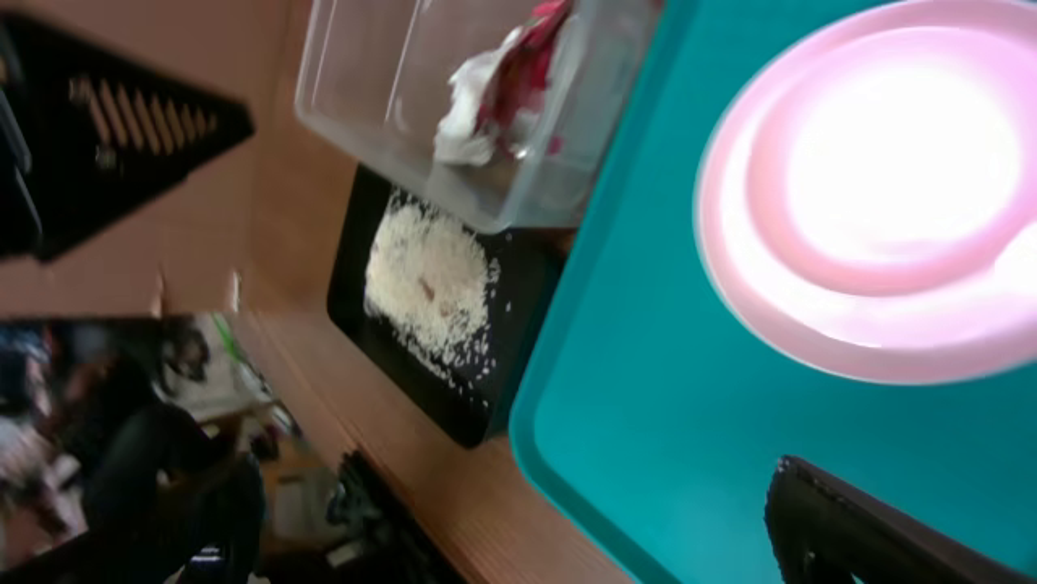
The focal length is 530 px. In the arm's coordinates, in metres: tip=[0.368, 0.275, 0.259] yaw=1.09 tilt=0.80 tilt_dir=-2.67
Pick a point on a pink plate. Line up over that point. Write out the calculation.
Pink plate: pixel (866, 208)
Where the gripper would land: (806, 359)
Gap right in the picture ~ 0.025 m
Gap up in the picture ~ 0.080 m
Picture right, in the arm's axes = (cos(yaw), sin(yaw)) = (cos(1.09), sin(1.09)) = (0.462, 0.887)
Picture up, in the arm's axes = (-sin(yaw), cos(yaw)) = (-0.887, 0.462)
Move = gap right * picture right + gap up * picture up = 0.025 * (0.462, 0.887) + 0.080 * (-0.887, 0.462) = (-0.059, 0.059) m
Target = tip + move = (0.368, 0.275) + (-0.059, 0.059) = (0.309, 0.334) m
Length of the move = sqrt((-0.059)**2 + 0.059**2) = 0.083 m
Lined up to begin with (within 0.02 m)? 0.083 >= 0.02, so no
